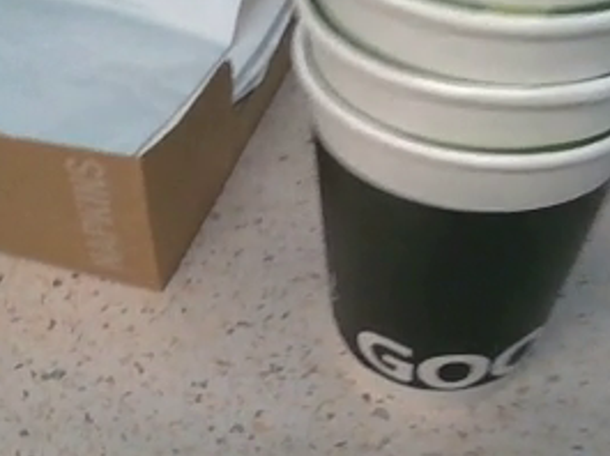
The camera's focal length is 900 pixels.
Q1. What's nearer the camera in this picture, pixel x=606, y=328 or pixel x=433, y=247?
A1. pixel x=433, y=247

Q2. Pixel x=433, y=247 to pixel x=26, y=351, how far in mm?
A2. 142 mm

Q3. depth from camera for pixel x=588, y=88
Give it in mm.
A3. 180 mm

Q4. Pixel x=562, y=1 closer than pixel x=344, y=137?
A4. yes

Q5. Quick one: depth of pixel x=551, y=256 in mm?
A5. 228 mm

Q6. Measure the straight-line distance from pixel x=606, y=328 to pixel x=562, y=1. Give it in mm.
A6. 157 mm

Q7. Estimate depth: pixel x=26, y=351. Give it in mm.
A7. 285 mm

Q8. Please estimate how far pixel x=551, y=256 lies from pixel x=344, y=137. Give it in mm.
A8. 64 mm

